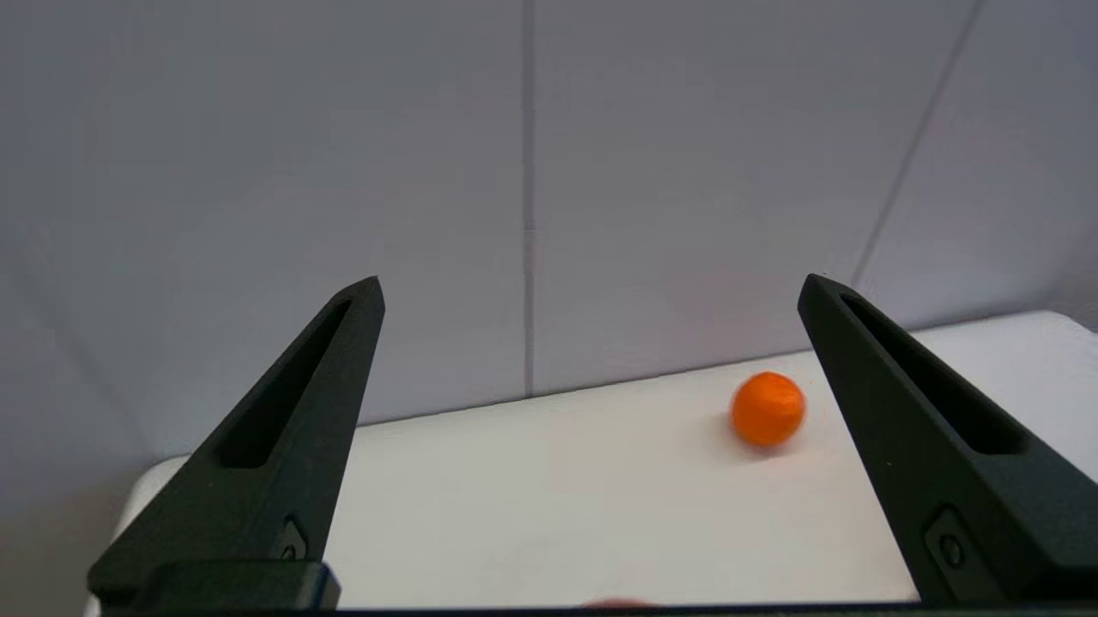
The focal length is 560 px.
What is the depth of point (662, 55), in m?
0.414
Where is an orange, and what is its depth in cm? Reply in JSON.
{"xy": [768, 404], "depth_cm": 56.2}
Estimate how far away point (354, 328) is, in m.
0.101
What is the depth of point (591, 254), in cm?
52.3
